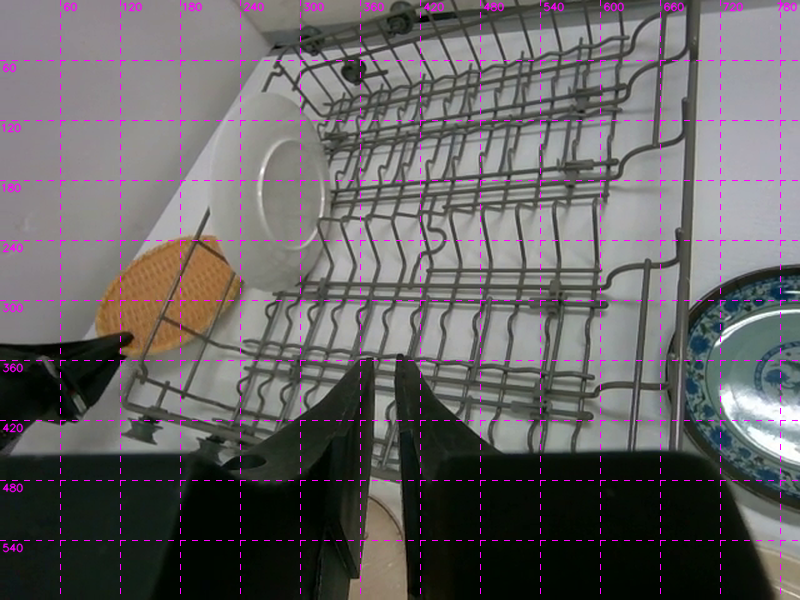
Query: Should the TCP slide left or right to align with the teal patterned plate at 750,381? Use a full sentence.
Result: The side of the gripper that the teal patterned plate at 750,381 is on is the right.
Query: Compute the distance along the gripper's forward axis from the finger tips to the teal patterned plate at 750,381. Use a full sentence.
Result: Measured along the approach axis, the fingertips are short of the teal patterned plate at 750,381 by 73 mm.
